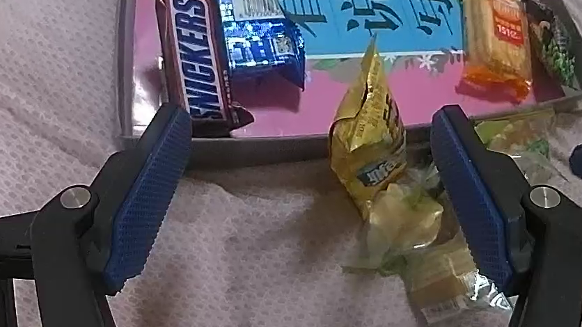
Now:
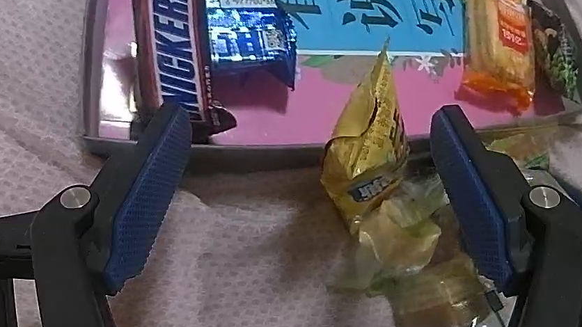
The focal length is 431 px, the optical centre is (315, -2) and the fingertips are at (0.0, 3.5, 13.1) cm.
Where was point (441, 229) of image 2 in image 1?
[442, 208]
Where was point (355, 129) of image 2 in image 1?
[351, 112]
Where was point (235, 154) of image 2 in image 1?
[251, 146]
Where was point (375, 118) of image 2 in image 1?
[367, 100]
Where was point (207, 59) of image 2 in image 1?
[225, 65]
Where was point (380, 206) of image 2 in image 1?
[386, 188]
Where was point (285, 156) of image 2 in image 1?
[296, 147]
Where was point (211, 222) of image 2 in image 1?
[235, 209]
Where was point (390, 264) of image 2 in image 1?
[398, 242]
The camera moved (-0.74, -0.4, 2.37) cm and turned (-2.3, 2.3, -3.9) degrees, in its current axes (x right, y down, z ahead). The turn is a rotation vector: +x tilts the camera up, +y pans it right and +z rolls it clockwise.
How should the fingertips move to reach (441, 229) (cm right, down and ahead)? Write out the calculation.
Same point in image 1: (442, 208)
Lens distortion: too large to triangulate
Depth ≈ 15.3 cm
Right of the camera ≈ 5.2 cm
Down from the camera ≈ 9.5 cm
From the fingertips = (right, down, depth) - fingertips = (5.2, 9.5, 15.3) - (0.0, 3.5, 13.1) = (5.2, 6.0, 2.2) cm
Between the fingers? no
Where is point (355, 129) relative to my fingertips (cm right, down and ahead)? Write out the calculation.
Same point in image 1: (351, 112)
Lens distortion: small
With the camera's turn undone = (351, 112) rotated by (2.3, -2.3, 3.9) degrees = (326, 95)
Disparity in y = 95 - 129 = -34 px
Pixels from centre = 95 - (-2) = 97 px
Depth = (focal length × move down - pixels from centre × move ahead) / disparity = (431 × (-0.4) - 97 × 2.37) / (-34) = (-172.4 - 229.89) / (-34) = -402.29 / (-34) = 11.8 cm
Right of the camera = (x - centre x) × depth / focal length = (355 - 315) × 11.8 / 431 = 1.1 cm
Down from the camera = (y - centre y) × depth / focal length = (129 - (-2)) × 11.8 / 431 = 3.6 cm
From the fingertips = (right, down, depth) - fingertips = (1.1, 3.6, 11.8) - (0.0, 3.5, 13.1) = (1.1, 0.1, -1.3) cm
Between the fingers? yes
